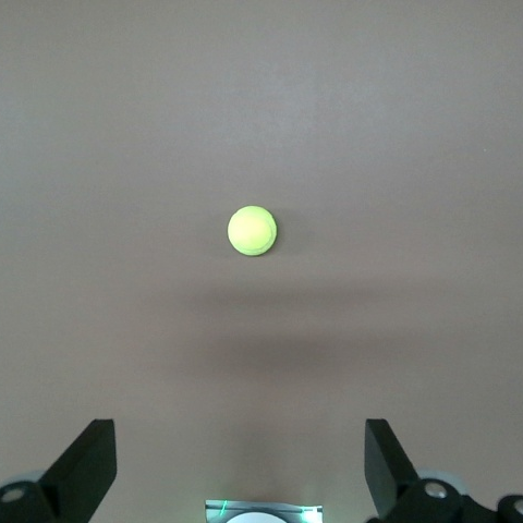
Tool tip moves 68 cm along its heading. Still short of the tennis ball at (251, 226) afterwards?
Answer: no
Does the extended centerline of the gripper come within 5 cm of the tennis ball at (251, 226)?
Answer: no
